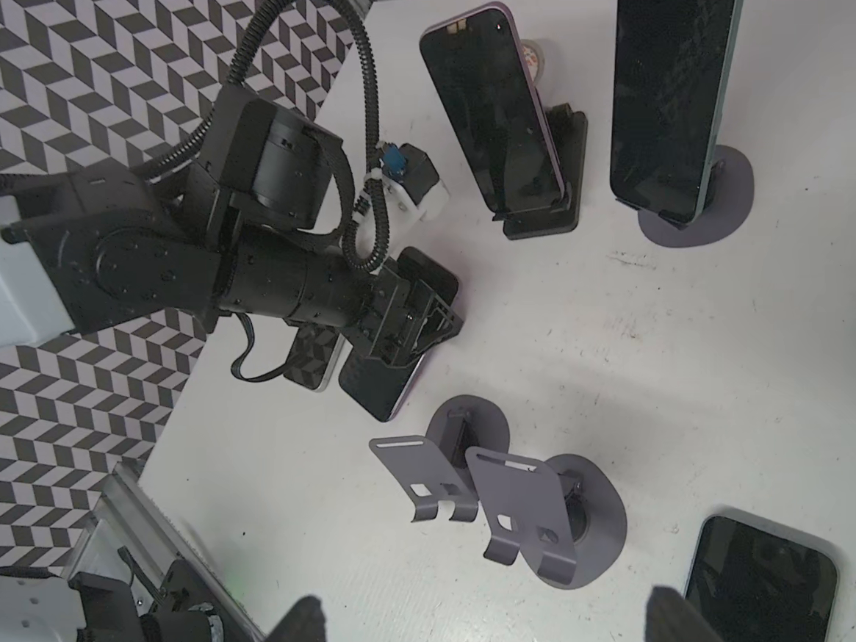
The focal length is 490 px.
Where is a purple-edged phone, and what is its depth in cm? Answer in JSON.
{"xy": [469, 50], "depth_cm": 32.9}
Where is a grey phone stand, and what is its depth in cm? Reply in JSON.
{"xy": [425, 463], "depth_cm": 34.8}
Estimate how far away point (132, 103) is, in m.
0.575
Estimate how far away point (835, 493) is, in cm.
28.3
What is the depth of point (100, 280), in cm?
24.6
